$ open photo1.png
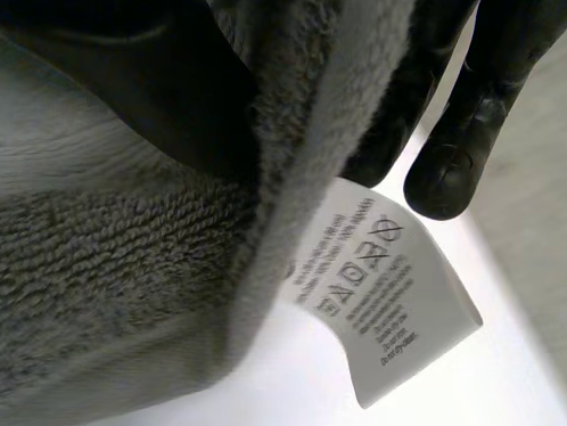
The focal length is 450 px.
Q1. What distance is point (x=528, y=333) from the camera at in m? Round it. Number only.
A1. 0.56

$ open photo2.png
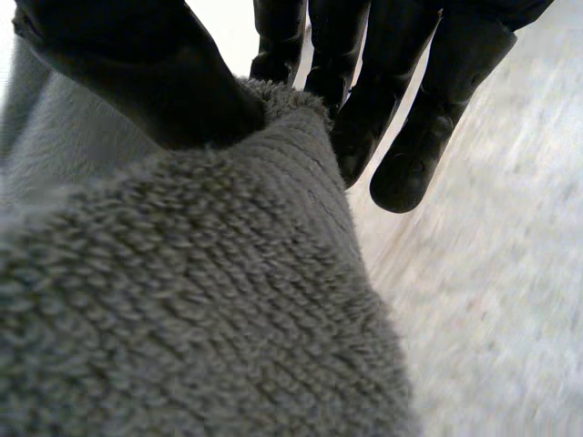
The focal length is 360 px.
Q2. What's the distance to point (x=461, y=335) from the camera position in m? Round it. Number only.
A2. 0.50

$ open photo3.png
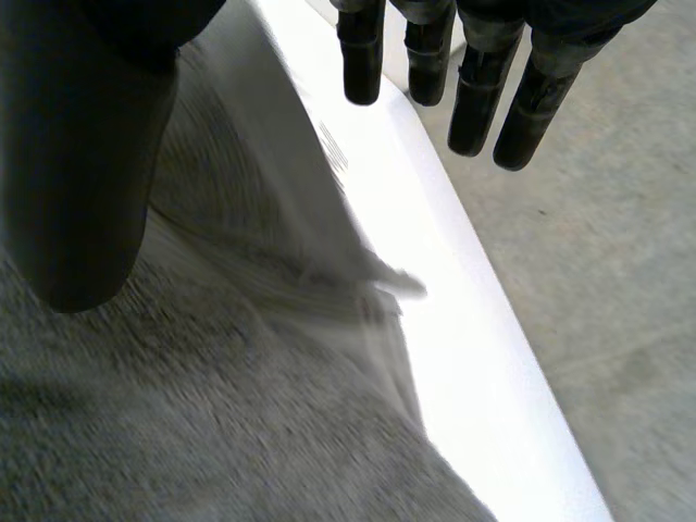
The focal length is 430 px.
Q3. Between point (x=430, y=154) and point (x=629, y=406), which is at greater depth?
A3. point (x=430, y=154)

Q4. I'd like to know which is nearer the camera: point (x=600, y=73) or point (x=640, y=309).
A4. point (x=640, y=309)

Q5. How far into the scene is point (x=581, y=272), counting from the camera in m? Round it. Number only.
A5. 0.58

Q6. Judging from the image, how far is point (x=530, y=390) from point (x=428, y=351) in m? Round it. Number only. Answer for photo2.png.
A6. 0.12

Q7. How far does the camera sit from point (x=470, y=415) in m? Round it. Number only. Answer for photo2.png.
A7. 0.46

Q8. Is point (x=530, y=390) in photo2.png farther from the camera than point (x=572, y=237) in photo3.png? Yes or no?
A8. no

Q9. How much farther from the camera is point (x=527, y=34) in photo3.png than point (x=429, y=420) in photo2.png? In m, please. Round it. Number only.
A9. 0.24

